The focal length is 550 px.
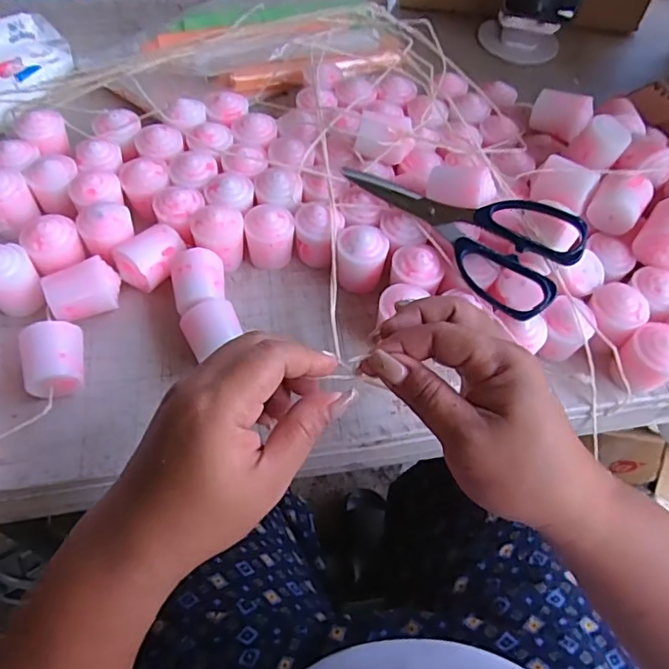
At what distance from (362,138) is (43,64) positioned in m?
0.344

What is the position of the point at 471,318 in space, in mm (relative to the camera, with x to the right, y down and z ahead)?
(70, -8, 278)

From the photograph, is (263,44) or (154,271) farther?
(263,44)

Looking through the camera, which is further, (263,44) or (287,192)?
(263,44)

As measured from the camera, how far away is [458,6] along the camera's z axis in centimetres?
66.6

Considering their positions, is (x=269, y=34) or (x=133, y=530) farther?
(x=269, y=34)

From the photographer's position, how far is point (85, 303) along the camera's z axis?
384 mm

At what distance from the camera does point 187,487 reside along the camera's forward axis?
226 millimetres

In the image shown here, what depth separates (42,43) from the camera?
0.532 m

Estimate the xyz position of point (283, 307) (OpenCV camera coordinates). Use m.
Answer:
(-0.039, -0.021, 0.421)

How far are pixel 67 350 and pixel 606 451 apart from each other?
3.387 feet

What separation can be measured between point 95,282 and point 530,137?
1.264 ft

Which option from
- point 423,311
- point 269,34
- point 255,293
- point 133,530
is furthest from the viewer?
point 269,34

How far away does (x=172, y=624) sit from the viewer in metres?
0.421

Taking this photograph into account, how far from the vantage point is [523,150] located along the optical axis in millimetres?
469

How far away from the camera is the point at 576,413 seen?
397 mm

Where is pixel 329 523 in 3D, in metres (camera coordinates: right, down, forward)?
(-0.009, 0.360, 1.041)

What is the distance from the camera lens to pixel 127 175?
0.435 metres

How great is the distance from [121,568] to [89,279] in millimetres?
221

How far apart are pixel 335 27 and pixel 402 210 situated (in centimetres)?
21.3

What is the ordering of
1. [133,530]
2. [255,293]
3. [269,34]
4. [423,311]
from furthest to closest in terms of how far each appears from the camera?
[269,34] → [255,293] → [423,311] → [133,530]

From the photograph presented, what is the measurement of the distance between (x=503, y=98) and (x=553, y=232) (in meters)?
0.205

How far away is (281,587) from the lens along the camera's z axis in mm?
469
